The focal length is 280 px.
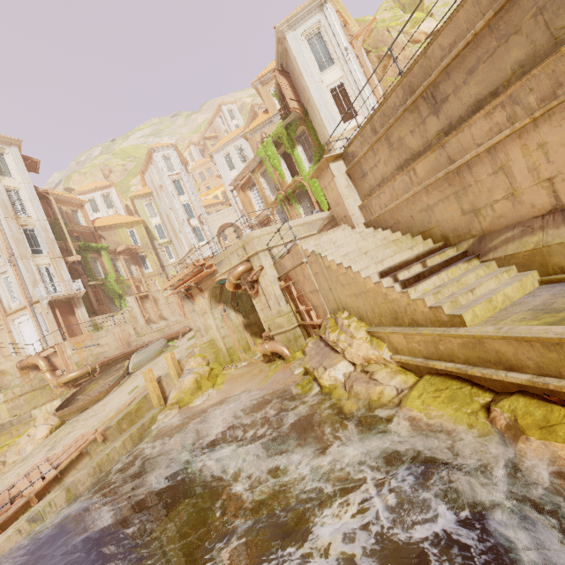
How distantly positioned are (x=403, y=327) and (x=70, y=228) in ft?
134

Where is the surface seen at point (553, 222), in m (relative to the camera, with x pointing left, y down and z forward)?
(-5.25, -1.16, 5.48)

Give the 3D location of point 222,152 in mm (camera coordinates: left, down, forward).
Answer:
(9305, -20036, 43469)

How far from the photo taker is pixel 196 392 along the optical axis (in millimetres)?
14453

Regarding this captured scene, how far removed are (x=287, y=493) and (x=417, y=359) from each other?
3.85 meters

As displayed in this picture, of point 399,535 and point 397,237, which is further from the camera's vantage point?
point 397,237

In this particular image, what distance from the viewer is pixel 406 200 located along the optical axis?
8609 millimetres

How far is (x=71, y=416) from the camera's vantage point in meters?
15.8

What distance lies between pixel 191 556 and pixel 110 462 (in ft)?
24.7

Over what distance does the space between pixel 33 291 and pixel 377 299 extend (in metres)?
28.6

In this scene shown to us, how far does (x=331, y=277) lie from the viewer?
29.9 feet

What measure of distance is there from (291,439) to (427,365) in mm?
3972

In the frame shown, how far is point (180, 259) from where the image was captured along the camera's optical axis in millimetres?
45562

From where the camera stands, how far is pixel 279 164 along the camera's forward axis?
24.6 m

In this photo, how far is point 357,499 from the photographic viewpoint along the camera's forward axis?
4930mm

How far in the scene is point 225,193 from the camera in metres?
63.5

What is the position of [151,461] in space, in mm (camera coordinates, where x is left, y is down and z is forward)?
(5112, 6971, 11016)

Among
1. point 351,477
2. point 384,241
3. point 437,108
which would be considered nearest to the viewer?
point 351,477

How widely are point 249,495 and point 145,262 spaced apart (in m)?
40.4

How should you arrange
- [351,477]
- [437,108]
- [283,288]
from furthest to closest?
[283,288] > [437,108] > [351,477]

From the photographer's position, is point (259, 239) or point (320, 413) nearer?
point (320, 413)

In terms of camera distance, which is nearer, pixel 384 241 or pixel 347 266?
pixel 347 266

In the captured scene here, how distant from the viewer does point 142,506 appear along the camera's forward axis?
8227mm
